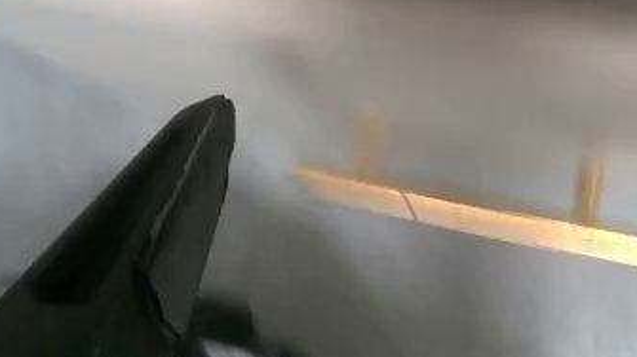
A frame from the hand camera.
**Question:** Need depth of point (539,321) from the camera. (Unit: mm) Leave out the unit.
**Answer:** 267

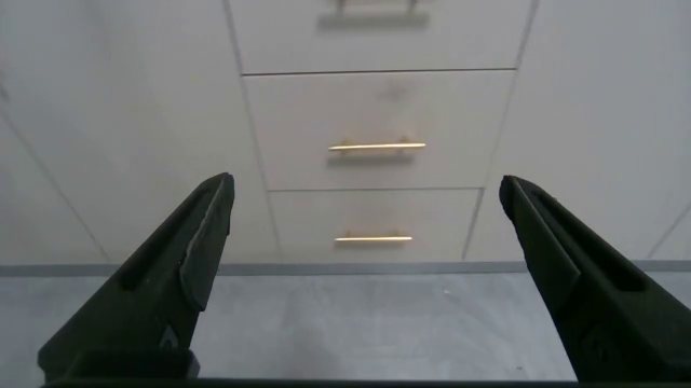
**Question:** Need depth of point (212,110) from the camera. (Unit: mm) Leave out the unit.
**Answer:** 560

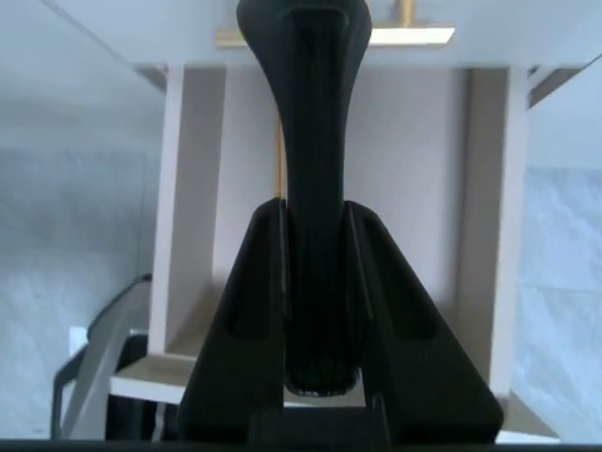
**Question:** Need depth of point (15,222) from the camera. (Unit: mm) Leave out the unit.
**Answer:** 975

